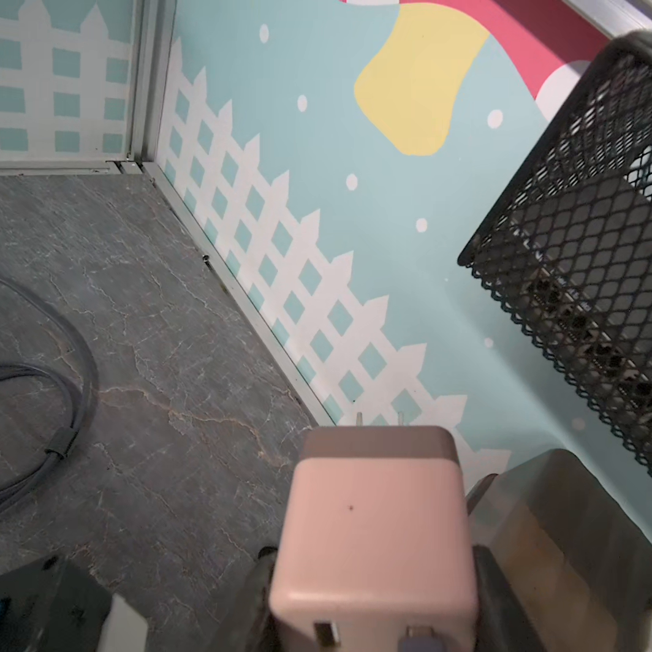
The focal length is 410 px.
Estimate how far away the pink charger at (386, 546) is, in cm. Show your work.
Actual size ≈ 3.9 cm
Edges: (279, 548), (471, 546)
Size in the image = √((471 - 279)² + (548 - 546)²) = 192 px
Distance = focal length × actual size / size in the image = 410 × 3.9 / 192 = 8.3 cm
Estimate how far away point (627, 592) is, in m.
0.249
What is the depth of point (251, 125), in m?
0.477
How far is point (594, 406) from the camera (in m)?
0.151
